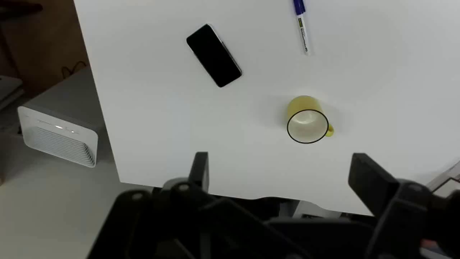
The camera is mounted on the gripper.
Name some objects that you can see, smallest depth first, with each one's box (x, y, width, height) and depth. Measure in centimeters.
1. black smartphone: [187, 24, 55, 63], 63.5 cm
2. yellow mug: [286, 96, 48, 48], 69.1 cm

